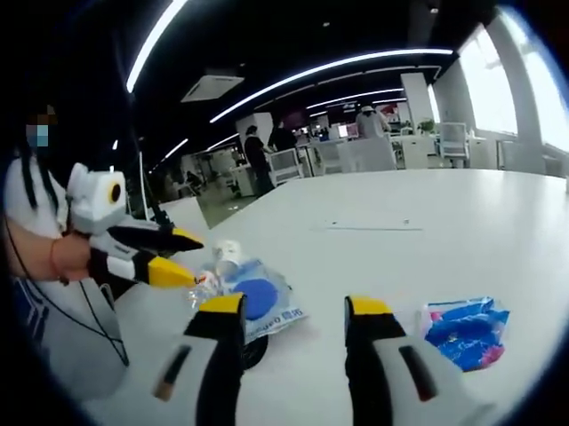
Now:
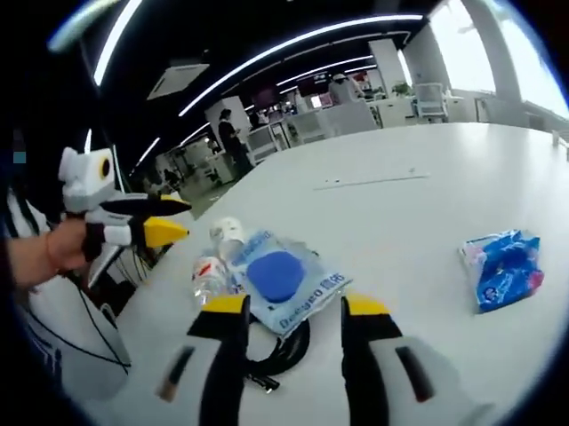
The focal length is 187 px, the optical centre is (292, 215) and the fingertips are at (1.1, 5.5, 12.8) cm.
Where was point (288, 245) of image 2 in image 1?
[272, 275]
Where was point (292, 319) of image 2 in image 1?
[252, 334]
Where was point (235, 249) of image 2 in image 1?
[229, 269]
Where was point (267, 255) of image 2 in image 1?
[252, 279]
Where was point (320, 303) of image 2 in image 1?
[276, 328]
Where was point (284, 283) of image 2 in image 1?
[257, 306]
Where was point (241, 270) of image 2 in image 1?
[230, 287]
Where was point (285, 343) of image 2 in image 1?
[246, 351]
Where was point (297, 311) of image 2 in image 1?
[258, 329]
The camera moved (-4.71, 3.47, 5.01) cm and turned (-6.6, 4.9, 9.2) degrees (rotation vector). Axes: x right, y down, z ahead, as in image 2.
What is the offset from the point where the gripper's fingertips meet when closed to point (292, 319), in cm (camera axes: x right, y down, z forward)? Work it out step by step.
Same point in image 1: (252, 334)
Lens distortion: too large to triangulate
Depth by eye ≈ 17.1 cm
Right of the camera ≈ 0.0 cm
Down from the camera ≈ 10.6 cm
Offset = (right, down, depth) - fingertips = (0.0, 10.6, 17.1) - (1.1, 5.5, 12.8) = (-1.1, 5.1, 4.3) cm
Between the fingers? no
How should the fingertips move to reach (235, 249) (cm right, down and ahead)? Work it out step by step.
Same point in image 1: (229, 269)
Lens distortion: too large to triangulate
Depth by eye ≈ 32.9 cm
Right of the camera ≈ -10.5 cm
Down from the camera ≈ 6.2 cm
Offset = (right, down, depth) - fingertips = (-10.5, 6.2, 32.9) - (1.1, 5.5, 12.8) = (-11.6, 0.7, 20.1) cm
Between the fingers? no
